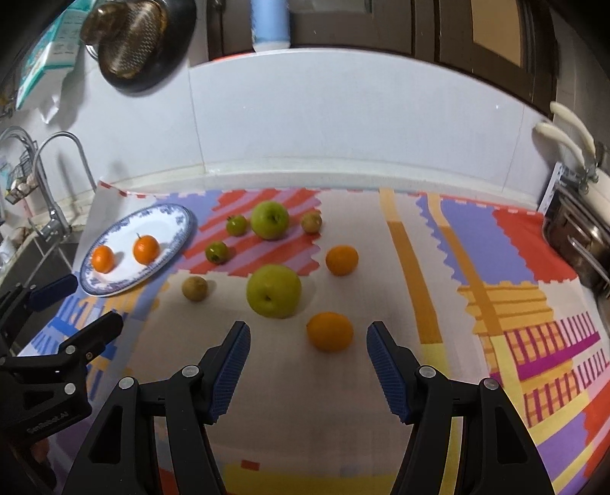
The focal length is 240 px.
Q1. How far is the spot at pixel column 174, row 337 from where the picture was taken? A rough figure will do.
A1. approx. 20 cm

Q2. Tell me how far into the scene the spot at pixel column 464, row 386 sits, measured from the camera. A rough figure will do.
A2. approx. 6 cm

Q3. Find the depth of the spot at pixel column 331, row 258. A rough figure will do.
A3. approx. 24 cm

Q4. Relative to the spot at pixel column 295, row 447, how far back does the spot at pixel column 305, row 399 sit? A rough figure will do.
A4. approx. 3 cm

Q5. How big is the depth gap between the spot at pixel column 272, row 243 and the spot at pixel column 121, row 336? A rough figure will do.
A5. approx. 11 cm

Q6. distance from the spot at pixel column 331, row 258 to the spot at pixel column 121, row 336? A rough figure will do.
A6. approx. 25 cm

